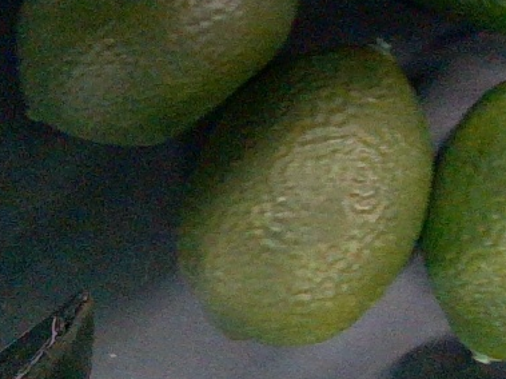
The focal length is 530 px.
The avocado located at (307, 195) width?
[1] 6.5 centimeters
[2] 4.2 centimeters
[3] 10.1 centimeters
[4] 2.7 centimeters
1
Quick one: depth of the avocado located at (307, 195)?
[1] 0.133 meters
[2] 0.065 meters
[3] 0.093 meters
1
